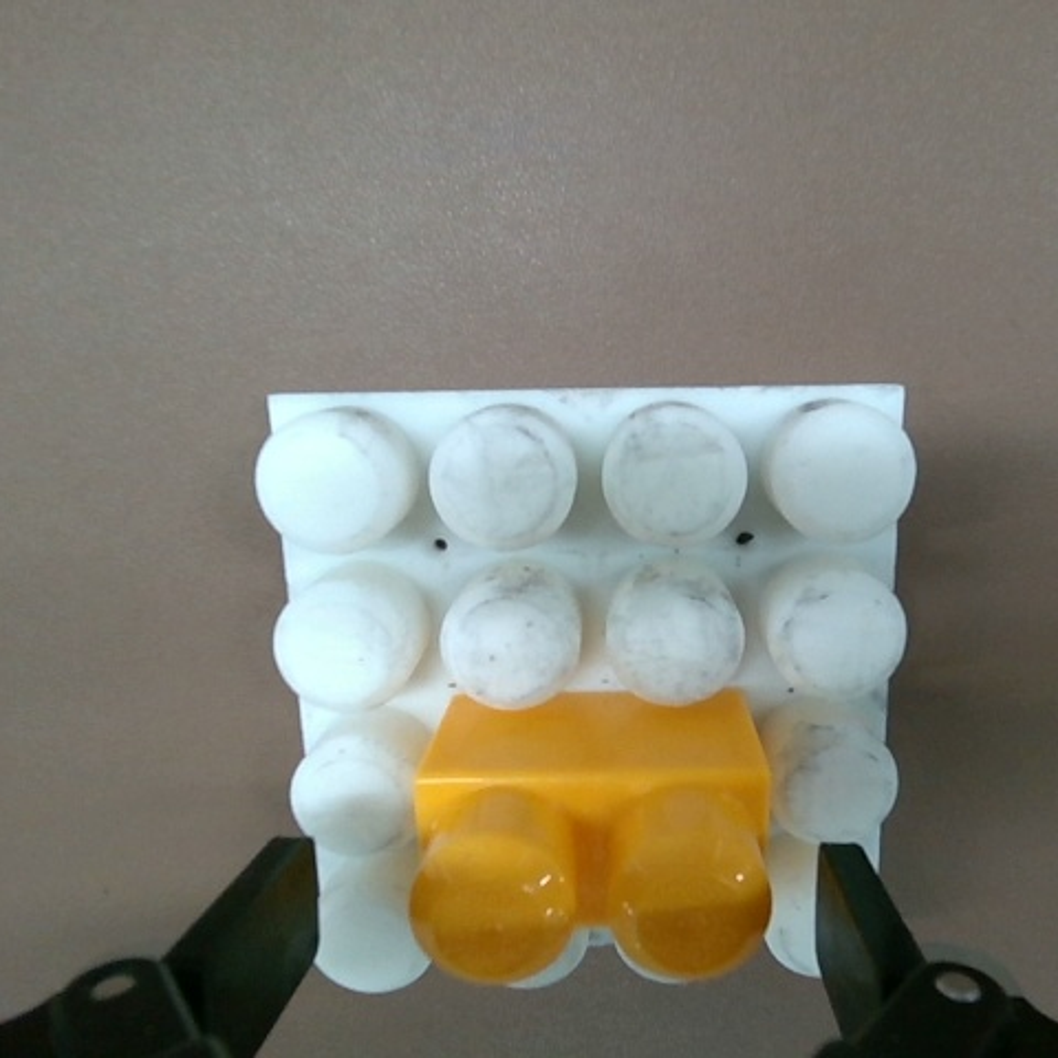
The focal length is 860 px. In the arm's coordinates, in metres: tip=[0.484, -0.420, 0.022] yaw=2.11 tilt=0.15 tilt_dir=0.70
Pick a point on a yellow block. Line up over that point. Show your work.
Yellow block: at (580, 810)
Spot straight below the gripper: (570, 861)
Gap right in the picture ≈ 0.004 m
Gap up in the picture ≈ 0.018 m
Picture right, in the arm's axes = (cos(yaw), sin(yaw)) = (cos(2.11), sin(2.11)) = (-0.513, 0.858)
Picture up, in the arm's axes = (-sin(yaw), cos(yaw)) = (-0.858, -0.513)
Move = gap right × picture right + gap up × picture up = 0.004 × (-0.513, 0.858) + 0.018 × (-0.858, -0.513) = (-0.017, -0.006) m
Goal = tip + move = (0.484, -0.420) + (-0.017, -0.006) = (0.467, -0.426) m
Length of the move = √((-0.017)² + (-0.006)²) = 0.018 m
Lined up to begin with (within 0.02 m)? 0.018 < 0.02, so yes
